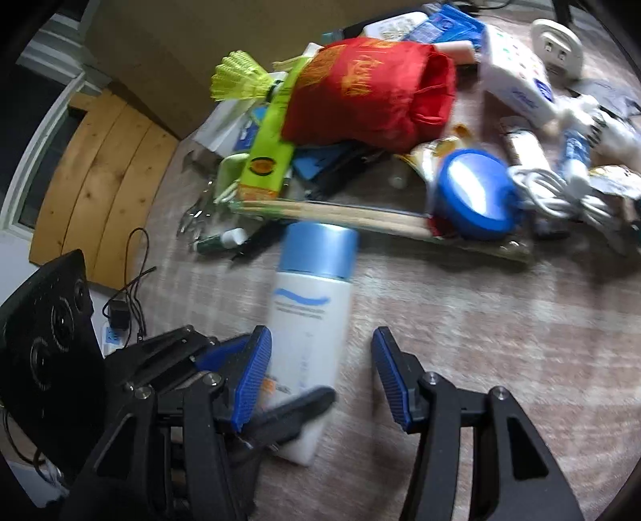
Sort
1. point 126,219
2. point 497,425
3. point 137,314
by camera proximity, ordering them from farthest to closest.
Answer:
point 126,219
point 137,314
point 497,425

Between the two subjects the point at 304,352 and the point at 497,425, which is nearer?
the point at 497,425

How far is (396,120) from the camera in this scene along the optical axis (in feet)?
0.350

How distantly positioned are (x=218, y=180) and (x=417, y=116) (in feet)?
0.615

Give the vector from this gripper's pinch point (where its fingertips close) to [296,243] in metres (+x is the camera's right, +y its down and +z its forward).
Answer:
(-0.014, -0.049, 0.000)

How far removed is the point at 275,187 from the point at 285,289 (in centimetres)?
9.1

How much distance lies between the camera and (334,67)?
4.65 inches

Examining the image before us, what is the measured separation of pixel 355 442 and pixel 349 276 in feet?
0.313

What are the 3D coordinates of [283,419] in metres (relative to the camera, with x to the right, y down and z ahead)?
(-0.017, 0.066, 0.092)

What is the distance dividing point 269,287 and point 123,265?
42.2 centimetres

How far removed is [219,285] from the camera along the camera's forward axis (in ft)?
0.680

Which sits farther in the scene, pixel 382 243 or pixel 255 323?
pixel 255 323

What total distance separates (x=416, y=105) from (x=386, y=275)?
0.096 metres

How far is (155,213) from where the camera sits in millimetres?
387

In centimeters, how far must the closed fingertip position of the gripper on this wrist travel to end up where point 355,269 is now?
4.2

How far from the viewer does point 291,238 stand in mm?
133

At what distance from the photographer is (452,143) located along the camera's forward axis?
0.363 ft

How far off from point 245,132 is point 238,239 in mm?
107

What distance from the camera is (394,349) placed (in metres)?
0.098

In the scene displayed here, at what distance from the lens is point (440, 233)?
10.9cm

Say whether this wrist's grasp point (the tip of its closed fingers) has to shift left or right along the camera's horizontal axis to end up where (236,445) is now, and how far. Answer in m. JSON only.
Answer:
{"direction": "left", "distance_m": 0.035}

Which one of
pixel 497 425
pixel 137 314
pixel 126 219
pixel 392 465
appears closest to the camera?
pixel 497 425

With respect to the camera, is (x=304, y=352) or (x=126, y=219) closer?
(x=304, y=352)

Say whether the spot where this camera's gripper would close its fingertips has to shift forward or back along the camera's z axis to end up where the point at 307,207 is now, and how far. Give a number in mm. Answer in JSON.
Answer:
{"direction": "forward", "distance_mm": 24}

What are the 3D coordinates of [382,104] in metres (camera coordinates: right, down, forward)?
(0.032, -0.086, 0.107)

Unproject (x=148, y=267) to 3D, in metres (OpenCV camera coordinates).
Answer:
(-0.287, 0.001, 0.336)

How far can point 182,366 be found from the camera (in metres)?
0.123
